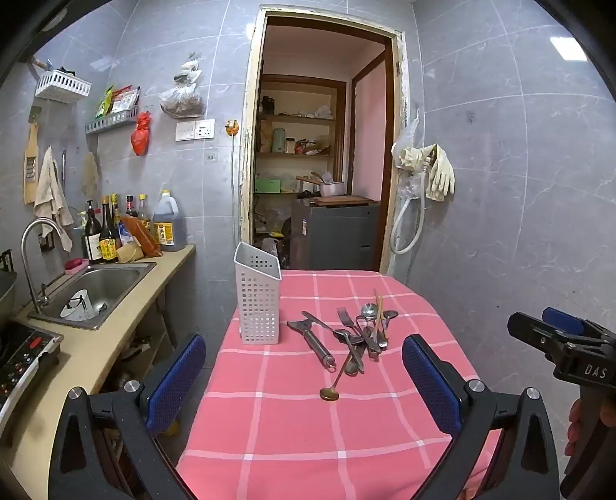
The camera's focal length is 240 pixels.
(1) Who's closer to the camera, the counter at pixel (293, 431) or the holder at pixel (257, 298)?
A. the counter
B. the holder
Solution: A
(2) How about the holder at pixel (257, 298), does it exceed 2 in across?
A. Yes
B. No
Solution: A
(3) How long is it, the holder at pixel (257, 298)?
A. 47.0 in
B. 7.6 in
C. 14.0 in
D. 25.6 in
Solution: B
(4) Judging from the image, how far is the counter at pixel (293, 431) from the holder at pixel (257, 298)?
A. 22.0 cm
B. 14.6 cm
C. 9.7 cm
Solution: A
